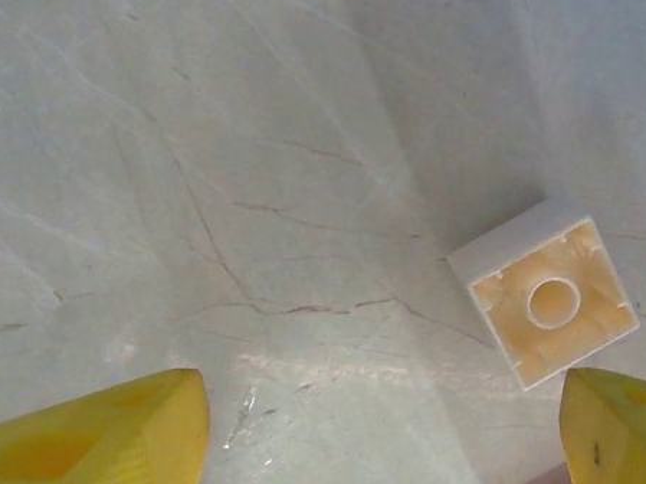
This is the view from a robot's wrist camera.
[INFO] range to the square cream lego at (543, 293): 130 mm
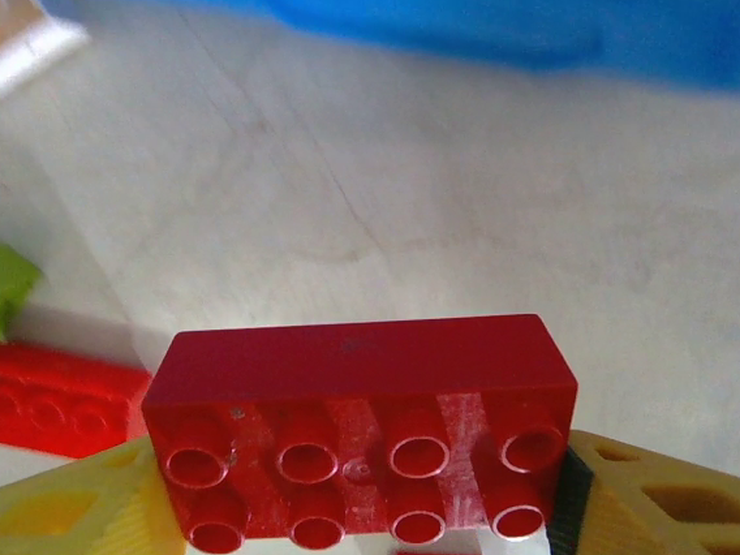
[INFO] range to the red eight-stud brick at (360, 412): 75 mm
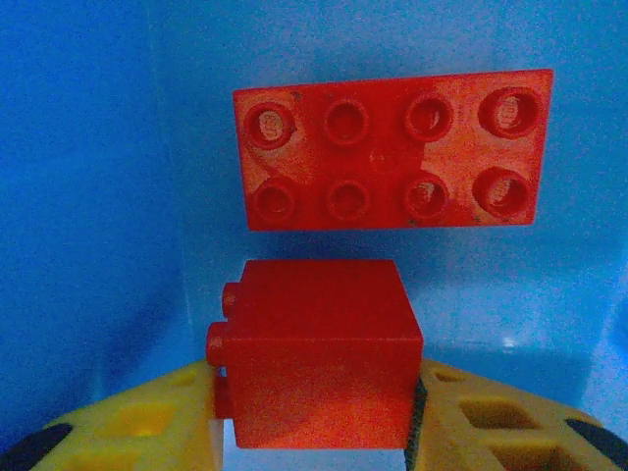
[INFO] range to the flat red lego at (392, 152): 81 mm
